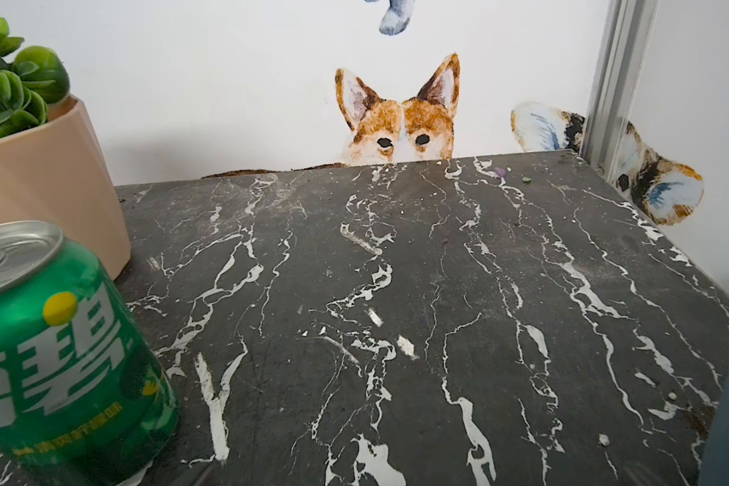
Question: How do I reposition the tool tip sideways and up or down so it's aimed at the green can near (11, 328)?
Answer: 144 millimeters to the left; 4 millimeters up

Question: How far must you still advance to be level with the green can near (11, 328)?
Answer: ~51 millimeters

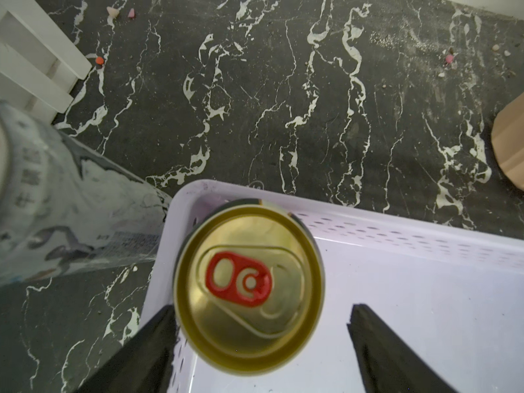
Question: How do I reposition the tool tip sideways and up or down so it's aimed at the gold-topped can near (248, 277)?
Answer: 7 millimeters to the left; 24 millimeters up

